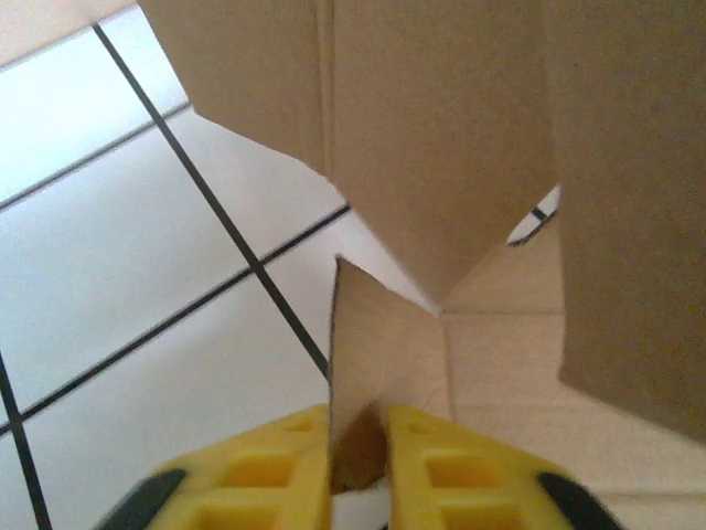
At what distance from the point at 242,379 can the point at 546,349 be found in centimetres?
10.2

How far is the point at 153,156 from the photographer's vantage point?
7.93 inches

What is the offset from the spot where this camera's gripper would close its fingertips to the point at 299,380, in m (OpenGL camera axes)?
(-0.019, -0.004, -0.055)

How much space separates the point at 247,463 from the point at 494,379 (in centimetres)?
9.1

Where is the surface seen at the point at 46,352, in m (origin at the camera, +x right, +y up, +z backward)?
(-0.114, -0.032, -0.163)

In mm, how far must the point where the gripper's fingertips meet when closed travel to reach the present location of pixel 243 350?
73

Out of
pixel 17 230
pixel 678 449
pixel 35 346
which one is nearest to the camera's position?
pixel 678 449

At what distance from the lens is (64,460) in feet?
0.473

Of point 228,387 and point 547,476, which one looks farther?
point 228,387

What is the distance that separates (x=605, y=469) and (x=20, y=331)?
0.209 meters

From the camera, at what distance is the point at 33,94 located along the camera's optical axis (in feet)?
0.755

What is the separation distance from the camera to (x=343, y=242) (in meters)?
0.171

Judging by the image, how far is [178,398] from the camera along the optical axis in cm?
15.0

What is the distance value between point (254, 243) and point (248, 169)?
1.51 inches

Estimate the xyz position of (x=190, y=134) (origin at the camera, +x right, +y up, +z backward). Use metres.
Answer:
(-0.076, 0.063, -0.205)

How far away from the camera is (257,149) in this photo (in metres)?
0.197

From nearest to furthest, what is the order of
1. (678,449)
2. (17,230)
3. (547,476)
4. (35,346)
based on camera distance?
(547,476), (678,449), (35,346), (17,230)

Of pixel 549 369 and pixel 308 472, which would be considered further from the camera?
pixel 549 369

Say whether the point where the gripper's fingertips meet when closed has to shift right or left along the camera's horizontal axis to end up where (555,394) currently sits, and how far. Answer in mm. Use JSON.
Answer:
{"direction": "right", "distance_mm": 62}

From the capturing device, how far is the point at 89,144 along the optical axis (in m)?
0.209

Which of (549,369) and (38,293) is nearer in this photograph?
(549,369)

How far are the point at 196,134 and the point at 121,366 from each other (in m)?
0.110

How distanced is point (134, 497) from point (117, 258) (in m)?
0.141

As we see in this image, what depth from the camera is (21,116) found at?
223mm

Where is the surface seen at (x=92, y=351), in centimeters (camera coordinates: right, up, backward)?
(-9.6, -3.1, -16.1)

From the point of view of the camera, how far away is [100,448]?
14.5cm

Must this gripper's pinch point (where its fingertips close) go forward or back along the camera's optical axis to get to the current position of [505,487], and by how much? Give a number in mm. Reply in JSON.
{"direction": "back", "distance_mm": 33}
